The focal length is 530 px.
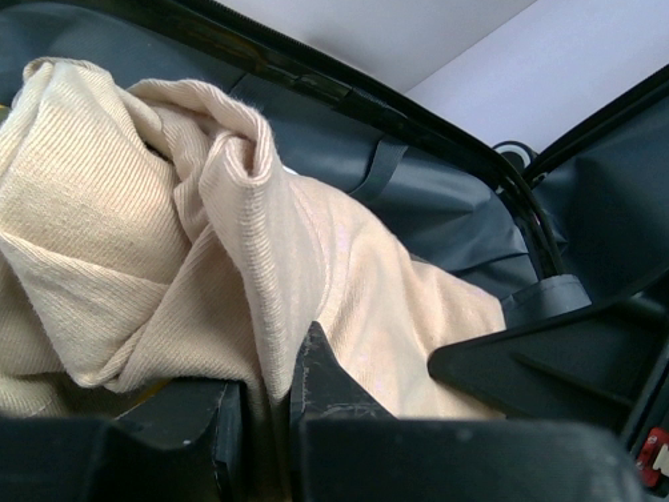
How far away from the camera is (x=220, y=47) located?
22.5cm

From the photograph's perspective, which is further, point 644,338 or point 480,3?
point 480,3

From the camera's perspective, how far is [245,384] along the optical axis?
0.093 metres

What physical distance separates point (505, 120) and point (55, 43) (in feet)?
1.533

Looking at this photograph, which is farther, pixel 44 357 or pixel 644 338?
pixel 644 338

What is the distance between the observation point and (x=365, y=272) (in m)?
0.190

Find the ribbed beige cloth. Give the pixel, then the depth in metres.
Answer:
(119, 241), 0.095 metres

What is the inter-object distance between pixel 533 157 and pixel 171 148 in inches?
17.35

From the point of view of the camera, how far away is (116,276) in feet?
0.312

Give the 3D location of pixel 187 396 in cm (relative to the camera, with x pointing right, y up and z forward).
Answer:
(-2.5, -2.5, 8.7)

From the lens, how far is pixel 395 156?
339mm

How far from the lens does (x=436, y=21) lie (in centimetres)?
53.1

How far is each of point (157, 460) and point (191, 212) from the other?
65 mm

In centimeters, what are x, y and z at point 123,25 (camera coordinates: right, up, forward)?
(-8.1, 8.6, 19.8)

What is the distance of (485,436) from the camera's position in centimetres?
3.3

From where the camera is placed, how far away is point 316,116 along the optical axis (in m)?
0.287

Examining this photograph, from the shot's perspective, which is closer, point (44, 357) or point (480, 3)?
point (44, 357)

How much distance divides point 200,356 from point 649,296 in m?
0.174
